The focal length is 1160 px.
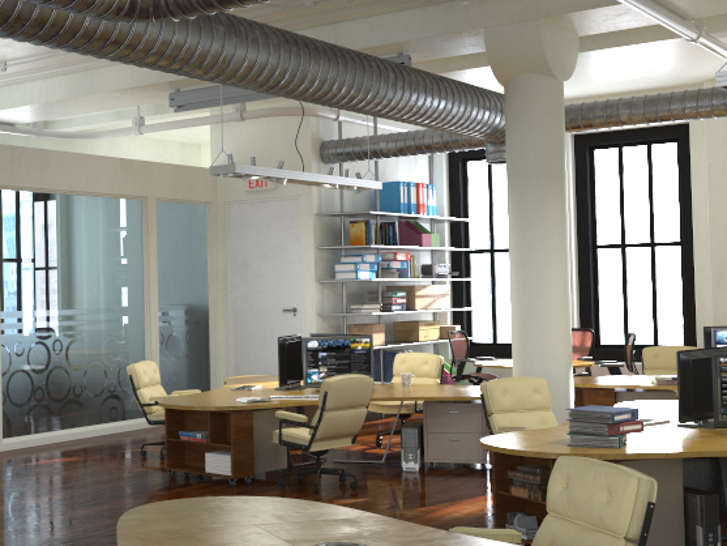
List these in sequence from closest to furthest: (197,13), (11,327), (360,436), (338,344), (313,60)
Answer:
(197,13), (313,60), (338,344), (11,327), (360,436)

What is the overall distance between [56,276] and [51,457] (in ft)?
8.03

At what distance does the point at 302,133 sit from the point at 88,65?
3.56 m

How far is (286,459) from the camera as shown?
36.8 feet

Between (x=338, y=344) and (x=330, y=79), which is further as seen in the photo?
(x=338, y=344)

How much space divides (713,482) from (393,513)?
95.2 inches

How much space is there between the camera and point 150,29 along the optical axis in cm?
749

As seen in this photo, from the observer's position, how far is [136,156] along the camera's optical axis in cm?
1941

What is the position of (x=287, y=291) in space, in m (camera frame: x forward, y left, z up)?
(15.97, 1.02, -0.26)

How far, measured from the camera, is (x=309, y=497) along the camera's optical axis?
10.1 metres

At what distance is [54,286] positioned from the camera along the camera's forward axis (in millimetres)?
13508

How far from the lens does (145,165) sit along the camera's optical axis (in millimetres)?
15026

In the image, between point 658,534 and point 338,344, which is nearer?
point 658,534

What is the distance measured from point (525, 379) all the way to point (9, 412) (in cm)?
594

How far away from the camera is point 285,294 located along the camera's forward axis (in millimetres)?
15993

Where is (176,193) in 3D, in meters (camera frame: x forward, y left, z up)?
(15.62, 2.48, 1.07)

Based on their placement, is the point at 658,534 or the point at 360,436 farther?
the point at 360,436

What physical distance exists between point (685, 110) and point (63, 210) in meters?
6.89

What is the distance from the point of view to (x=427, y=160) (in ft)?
62.0

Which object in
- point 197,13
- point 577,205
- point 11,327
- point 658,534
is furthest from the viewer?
point 577,205

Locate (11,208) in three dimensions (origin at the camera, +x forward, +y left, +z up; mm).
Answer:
(12890, 3997, 749)

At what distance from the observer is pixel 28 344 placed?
13085 millimetres

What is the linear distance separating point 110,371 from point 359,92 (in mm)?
6000
